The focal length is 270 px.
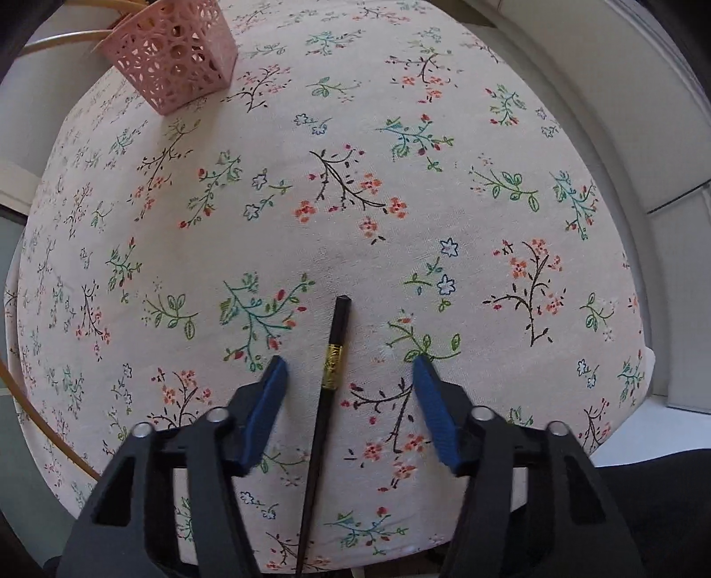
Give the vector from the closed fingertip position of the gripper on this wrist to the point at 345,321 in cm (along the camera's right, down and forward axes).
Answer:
(-0.4, -2.5, -0.9)

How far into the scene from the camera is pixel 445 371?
0.387 ft

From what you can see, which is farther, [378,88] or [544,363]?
[378,88]

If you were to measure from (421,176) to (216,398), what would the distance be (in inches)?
6.15

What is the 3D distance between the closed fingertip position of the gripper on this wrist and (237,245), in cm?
8.6

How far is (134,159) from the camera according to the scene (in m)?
0.15

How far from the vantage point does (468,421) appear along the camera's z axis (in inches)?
2.85

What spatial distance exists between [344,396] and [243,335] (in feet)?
0.18

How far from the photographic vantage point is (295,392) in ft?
0.40

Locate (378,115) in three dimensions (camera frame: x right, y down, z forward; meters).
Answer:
(0.016, -0.105, 0.137)

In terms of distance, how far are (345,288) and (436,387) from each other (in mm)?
60

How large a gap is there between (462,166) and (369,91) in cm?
7.8

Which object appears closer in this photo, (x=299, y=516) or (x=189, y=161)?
(x=299, y=516)

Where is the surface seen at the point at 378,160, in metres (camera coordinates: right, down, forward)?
(0.014, -0.070, 0.133)

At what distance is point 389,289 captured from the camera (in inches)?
4.88

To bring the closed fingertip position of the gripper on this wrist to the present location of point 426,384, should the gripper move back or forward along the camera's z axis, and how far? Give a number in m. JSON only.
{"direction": "back", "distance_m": 0.029}

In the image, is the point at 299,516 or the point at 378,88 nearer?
the point at 299,516

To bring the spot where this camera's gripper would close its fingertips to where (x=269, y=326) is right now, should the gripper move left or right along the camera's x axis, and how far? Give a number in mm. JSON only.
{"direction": "left", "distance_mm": 39}

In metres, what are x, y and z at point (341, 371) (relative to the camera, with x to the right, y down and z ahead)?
(-0.004, 0.035, 0.121)

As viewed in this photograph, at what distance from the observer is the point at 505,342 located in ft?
0.39

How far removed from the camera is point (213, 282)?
129mm

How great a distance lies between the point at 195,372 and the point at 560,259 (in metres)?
0.21

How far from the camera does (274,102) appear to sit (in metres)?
0.14

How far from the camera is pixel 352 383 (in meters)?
0.12

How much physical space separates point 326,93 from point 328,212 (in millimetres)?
90
